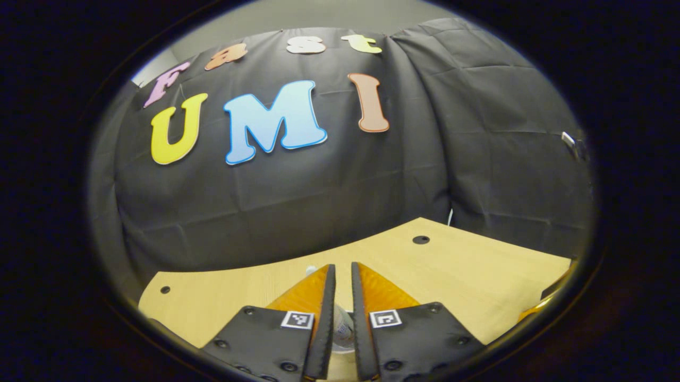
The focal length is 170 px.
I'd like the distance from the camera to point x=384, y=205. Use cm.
That's 69.8 cm.
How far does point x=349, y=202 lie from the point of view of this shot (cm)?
65.6 cm, roughly.
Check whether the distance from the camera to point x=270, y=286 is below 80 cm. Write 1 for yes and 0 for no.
1
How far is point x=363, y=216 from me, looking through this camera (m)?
0.676 m, roughly.
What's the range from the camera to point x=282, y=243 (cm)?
Roughly 59.8 cm from the viewpoint.
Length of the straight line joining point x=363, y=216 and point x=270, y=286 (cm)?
The distance is about 45.7 cm.
